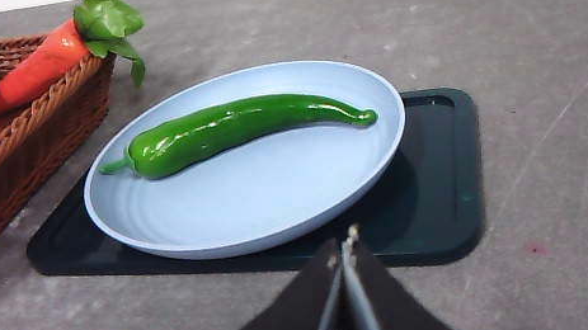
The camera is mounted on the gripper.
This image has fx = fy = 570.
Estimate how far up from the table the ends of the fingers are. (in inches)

approximately 4.8 inches

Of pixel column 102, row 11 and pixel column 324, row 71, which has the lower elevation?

pixel column 324, row 71

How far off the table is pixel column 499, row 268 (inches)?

approximately 0.0 inches

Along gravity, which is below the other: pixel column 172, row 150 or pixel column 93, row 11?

pixel column 172, row 150

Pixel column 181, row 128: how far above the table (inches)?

approximately 1.4 inches

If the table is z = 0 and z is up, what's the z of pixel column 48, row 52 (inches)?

approximately 2.5 inches

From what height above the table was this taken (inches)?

approximately 8.4 inches

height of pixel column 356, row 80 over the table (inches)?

approximately 1.0 inches

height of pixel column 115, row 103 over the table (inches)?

approximately 0.0 inches

